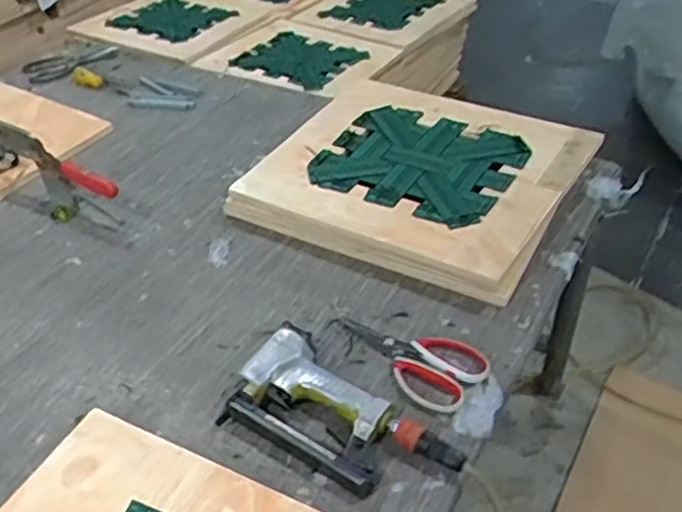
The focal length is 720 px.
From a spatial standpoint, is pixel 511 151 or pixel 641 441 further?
pixel 641 441

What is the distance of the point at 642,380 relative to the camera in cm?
143.4

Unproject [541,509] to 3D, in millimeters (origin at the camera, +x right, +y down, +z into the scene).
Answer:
(349, 441, 1244)

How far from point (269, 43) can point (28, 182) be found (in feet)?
3.25

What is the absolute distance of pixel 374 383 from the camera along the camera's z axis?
80.6 cm

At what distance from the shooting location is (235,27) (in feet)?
6.66

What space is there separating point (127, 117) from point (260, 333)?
64.4 cm

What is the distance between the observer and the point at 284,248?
100.4 centimetres

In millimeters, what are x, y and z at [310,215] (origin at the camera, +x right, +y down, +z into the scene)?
(-42, -55, 986)

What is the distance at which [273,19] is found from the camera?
2084 millimetres

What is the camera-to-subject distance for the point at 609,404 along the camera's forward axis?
1362mm

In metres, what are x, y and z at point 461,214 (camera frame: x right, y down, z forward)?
(0.161, -0.055, 0.959)

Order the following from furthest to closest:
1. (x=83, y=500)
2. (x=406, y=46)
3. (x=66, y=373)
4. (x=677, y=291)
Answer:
1. (x=406, y=46)
2. (x=677, y=291)
3. (x=66, y=373)
4. (x=83, y=500)

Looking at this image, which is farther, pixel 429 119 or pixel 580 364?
pixel 580 364

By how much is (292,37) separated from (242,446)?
1.49 m

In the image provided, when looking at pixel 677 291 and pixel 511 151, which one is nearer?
pixel 511 151

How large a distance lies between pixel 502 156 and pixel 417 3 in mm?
1182

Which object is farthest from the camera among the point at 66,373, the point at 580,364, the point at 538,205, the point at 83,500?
the point at 580,364

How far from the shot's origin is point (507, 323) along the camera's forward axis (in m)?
0.87

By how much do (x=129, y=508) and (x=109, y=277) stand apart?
38.2 centimetres

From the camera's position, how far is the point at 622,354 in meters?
1.48

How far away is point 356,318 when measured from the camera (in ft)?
2.93

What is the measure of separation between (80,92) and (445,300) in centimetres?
88.6
